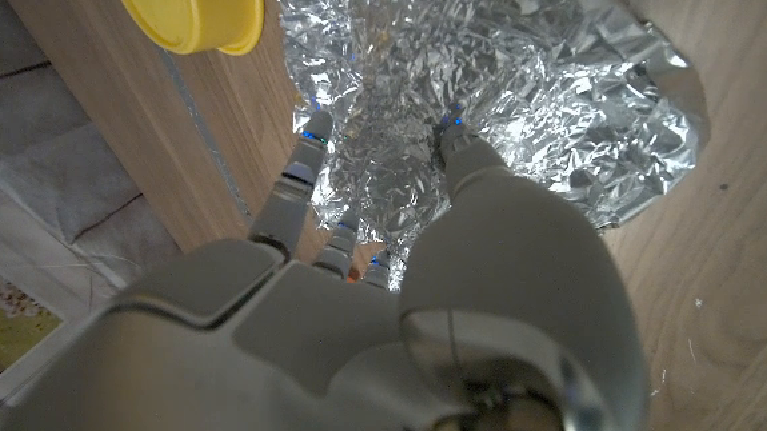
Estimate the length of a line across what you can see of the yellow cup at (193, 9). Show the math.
True span ≈ 8.3 cm
Opposite edges: (126, 9), (263, 9)
Apparent span = 263 − 126 = 137 px
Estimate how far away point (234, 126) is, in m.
0.276
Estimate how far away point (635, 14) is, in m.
0.118
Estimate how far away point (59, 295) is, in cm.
39.8
